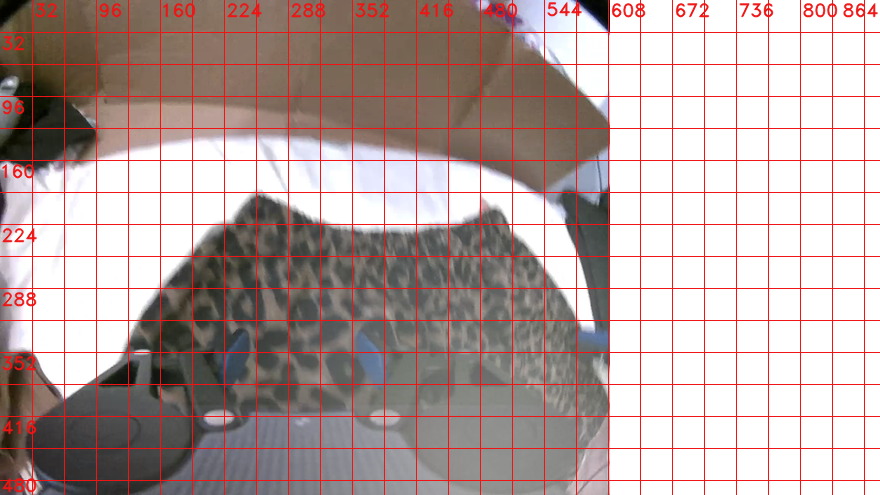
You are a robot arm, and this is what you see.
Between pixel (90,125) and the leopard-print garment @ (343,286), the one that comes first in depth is the leopard-print garment @ (343,286).
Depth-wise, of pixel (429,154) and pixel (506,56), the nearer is pixel (506,56).
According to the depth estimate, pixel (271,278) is 20.4 centimeters from the camera.
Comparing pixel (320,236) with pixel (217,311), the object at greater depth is pixel (320,236).
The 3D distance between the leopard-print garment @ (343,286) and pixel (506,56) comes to 31.6 centimeters.
